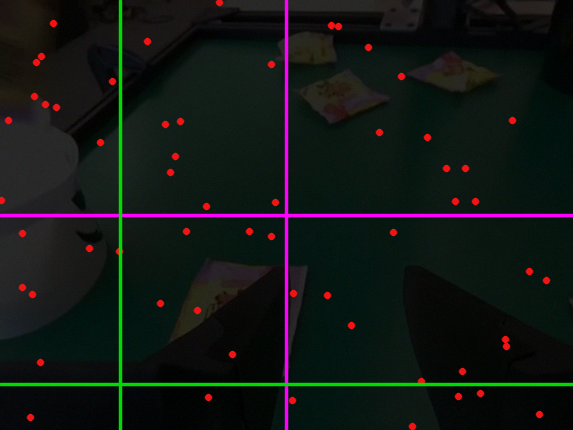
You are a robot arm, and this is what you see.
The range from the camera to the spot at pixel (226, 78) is 509 mm.
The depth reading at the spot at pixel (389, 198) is 318 mm.
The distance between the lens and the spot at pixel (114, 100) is 480 mm.
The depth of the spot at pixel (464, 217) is 292 mm.
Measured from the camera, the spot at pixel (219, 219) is 329 mm away.
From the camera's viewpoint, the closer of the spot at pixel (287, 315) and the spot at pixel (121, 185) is the spot at pixel (287, 315).
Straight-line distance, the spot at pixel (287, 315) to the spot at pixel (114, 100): 466 mm.
